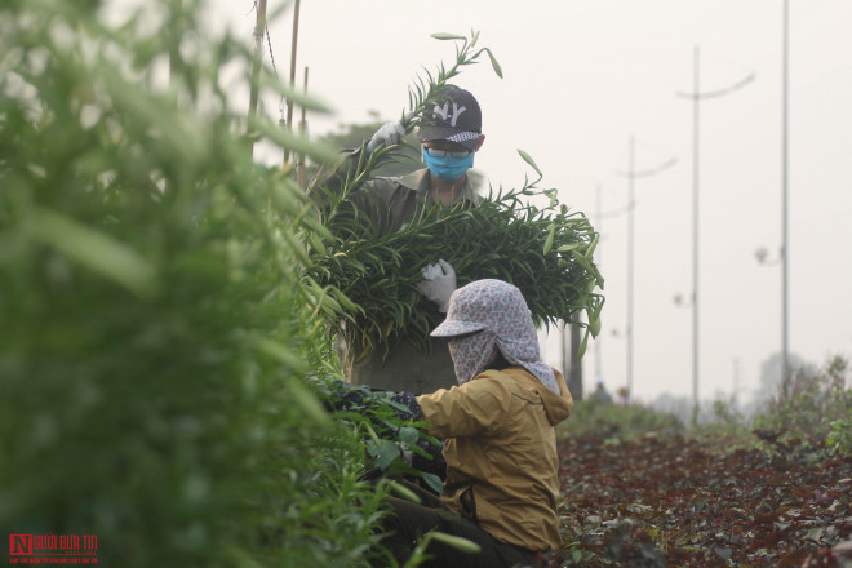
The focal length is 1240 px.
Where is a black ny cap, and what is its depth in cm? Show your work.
Location: (452, 119)
Opposite edges: (417, 129), (480, 111)
Size in pixels = sqrt((480 - 417)**2 + (129 - 111)**2) = 66 px
Actual size ~ 21.0 cm
Distance from the camera = focal length * actual size / size in pixels = 1240 * 21.0 / 66 = 394.5 cm
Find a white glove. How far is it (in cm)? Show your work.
Location: (438, 283)
Opposite edges: (438, 261), (442, 313)
Size in pixels = sqrt((442 - 438)**2 + (313 - 261)**2) = 52 px
Actual size ~ 15.3 cm
Distance from the camera = focal length * actual size / size in pixels = 1240 * 15.3 / 52 = 364.8 cm
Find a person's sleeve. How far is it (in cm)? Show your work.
Location: (466, 409)
Opposite edges: (421, 416), (510, 400)
Size in pixels = sqrt((510 - 421)**2 + (416 - 400)**2) = 90 px
Actual size ~ 23.6 cm
Distance from the camera = focal length * actual size / size in pixels = 1240 * 23.6 / 90 = 325.2 cm
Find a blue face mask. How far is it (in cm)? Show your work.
Location: (448, 165)
Opposite edges: (424, 162), (471, 167)
Size in pixels = sqrt((471 - 424)**2 + (167 - 162)**2) = 47 px
Actual size ~ 15.6 cm
Distance from the camera = focal length * actual size / size in pixels = 1240 * 15.6 / 47 = 411.6 cm
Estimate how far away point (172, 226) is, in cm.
211.6
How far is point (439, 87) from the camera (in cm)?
374.0
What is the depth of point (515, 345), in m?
3.442
